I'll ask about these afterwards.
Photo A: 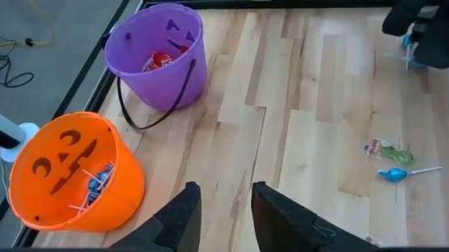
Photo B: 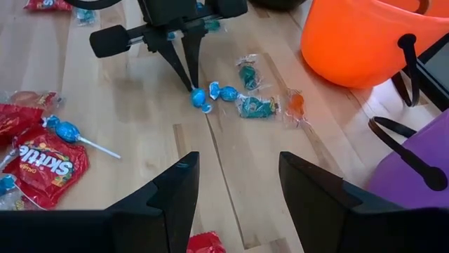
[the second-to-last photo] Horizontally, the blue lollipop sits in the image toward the right.
